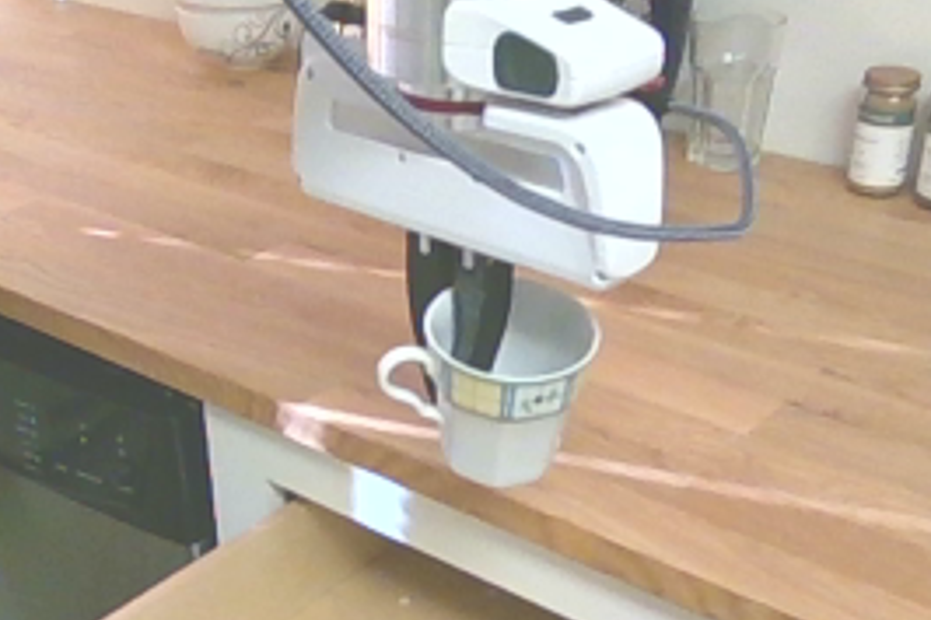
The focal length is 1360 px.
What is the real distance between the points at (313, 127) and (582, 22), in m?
0.163
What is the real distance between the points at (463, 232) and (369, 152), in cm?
6.5
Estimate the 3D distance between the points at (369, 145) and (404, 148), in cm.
2.3
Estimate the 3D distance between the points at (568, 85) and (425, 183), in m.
0.109
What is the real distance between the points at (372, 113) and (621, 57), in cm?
13.8
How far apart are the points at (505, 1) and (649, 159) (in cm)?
8.8
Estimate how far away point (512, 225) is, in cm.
60.9
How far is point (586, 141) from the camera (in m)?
0.557
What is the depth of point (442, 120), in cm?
61.8
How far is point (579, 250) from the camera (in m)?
0.588
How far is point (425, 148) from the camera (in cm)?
62.8
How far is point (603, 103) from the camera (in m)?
0.563
